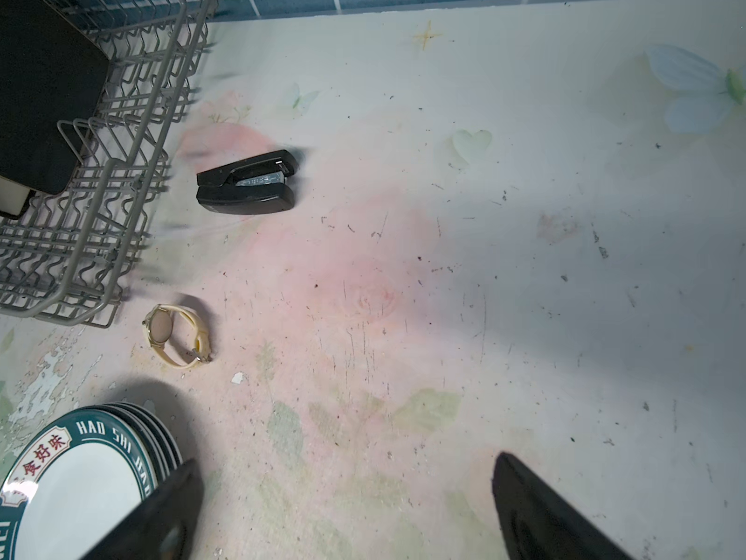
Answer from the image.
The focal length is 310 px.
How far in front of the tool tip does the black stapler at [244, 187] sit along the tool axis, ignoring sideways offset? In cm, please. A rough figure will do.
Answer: 26 cm
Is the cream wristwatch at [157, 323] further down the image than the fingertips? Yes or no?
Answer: No
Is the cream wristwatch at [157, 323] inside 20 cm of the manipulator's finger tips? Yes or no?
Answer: No
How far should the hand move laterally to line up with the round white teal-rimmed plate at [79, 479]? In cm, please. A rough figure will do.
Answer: Left 24 cm
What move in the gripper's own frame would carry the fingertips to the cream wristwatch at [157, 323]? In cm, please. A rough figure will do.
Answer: Left 18 cm / down 8 cm / forward 20 cm
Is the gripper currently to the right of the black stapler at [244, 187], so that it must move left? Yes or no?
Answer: Yes
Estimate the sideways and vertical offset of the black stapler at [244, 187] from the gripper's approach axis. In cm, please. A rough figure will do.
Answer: Left 10 cm / up 3 cm
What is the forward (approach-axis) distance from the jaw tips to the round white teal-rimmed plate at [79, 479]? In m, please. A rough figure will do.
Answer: 0.12 m
